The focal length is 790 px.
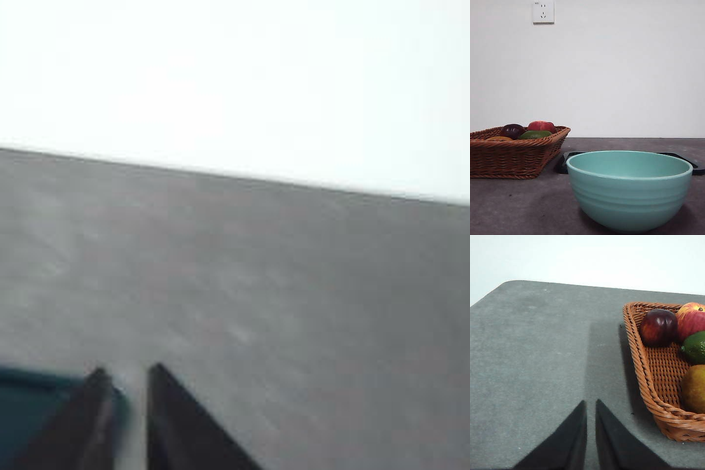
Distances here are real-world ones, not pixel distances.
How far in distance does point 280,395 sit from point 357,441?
2.01 inches

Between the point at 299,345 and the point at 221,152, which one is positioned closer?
the point at 299,345

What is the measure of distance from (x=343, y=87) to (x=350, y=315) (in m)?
0.245

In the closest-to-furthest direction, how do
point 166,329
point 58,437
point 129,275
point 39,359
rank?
point 58,437 → point 39,359 → point 166,329 → point 129,275

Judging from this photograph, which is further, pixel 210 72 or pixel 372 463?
pixel 210 72

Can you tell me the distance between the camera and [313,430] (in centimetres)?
45.5

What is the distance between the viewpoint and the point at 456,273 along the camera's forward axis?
2.093ft

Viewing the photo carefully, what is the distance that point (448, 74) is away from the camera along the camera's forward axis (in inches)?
27.92

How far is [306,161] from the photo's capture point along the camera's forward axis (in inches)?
29.93

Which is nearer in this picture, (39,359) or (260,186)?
(39,359)

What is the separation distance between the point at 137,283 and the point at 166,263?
0.130ft

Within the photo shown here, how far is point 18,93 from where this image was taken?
29.97 inches

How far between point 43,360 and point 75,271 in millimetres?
113

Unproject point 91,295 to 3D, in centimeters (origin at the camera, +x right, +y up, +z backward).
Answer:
(-10.1, -4.4, -55.2)

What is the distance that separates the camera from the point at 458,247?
679 mm

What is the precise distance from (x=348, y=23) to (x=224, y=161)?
171 millimetres

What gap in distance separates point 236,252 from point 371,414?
0.654 ft

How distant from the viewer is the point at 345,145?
0.749 m

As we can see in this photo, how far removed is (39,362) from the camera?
478mm

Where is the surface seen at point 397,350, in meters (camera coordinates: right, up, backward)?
(0.104, -0.075, -0.537)

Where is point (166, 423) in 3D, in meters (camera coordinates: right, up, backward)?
(-0.009, -0.024, -0.102)

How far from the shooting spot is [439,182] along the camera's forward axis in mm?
755

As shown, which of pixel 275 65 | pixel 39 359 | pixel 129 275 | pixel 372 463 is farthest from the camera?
pixel 275 65
